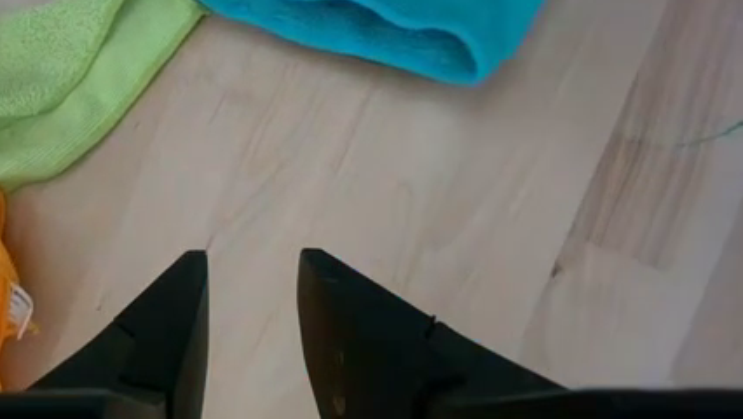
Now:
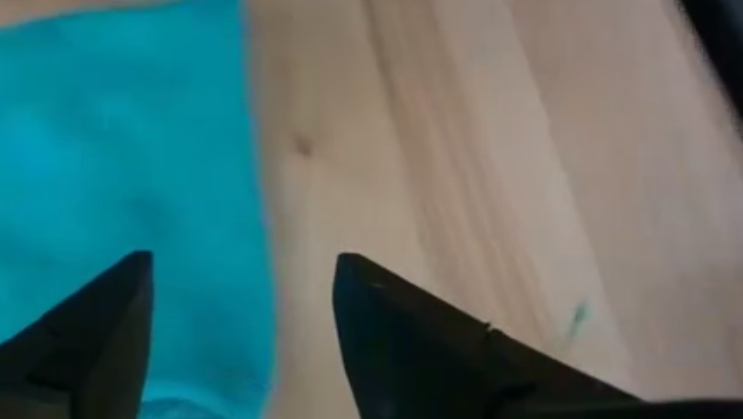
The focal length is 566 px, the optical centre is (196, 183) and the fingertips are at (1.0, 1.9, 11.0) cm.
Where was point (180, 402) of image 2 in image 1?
[450, 36]
